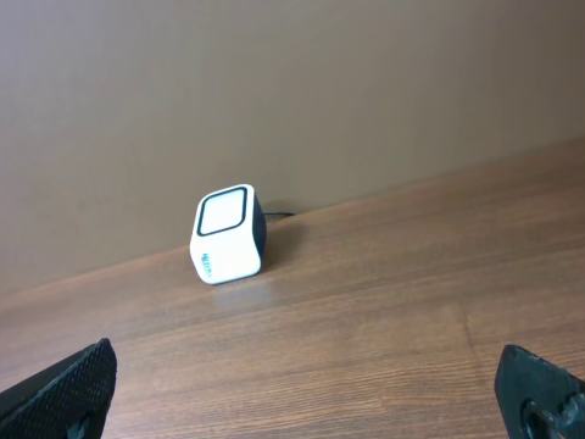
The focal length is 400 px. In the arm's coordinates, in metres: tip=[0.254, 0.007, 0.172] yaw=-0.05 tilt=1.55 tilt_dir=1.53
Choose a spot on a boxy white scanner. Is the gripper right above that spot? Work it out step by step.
Boxy white scanner: at (229, 227)
Going straight down, the gripper lands: below the picture
Gap right in the picture ~ -0.148 m
Gap up in the picture ~ 0.388 m
Picture right, in the arm's axes = (cos(yaw), sin(yaw)) = (cos(-0.05), sin(-0.05)) = (0.999, -0.050)
Picture up, in the arm's axes = (-sin(yaw), cos(yaw)) = (0.050, 0.999)
Move = gap right * picture right + gap up * picture up = -0.148 * (0.999, -0.050) + 0.388 * (0.050, 0.999) = (-0.128, 0.395) m
Target = tip + move = (0.254, 0.007) + (-0.128, 0.395) = (0.126, 0.402) m
Length of the move = sqrt((-0.128)**2 + 0.395**2) = 0.415 m
Lined up (within 0.02 m)? 0.415 >= 0.02, so no
